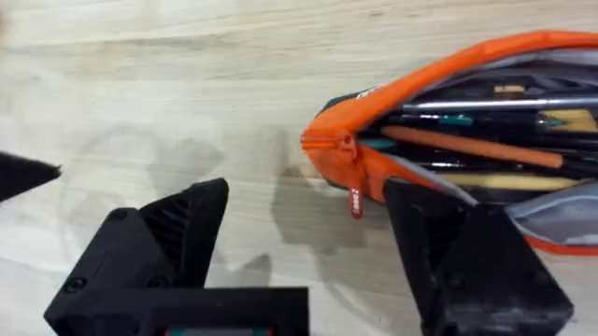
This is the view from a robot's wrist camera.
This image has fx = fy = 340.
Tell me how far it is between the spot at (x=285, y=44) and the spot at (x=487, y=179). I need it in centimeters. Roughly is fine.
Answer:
21
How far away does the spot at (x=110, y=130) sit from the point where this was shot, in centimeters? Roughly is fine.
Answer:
39
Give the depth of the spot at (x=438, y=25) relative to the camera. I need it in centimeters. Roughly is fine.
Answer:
28
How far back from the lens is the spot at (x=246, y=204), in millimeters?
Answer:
332
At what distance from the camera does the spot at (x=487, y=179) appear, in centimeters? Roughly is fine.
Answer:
23
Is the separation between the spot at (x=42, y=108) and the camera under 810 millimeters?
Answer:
Yep
